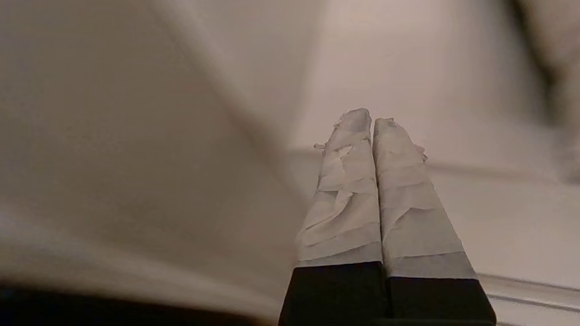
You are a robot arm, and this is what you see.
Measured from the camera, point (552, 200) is 0.680 meters away.
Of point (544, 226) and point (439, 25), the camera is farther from point (544, 226).
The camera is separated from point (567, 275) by 0.636 meters.
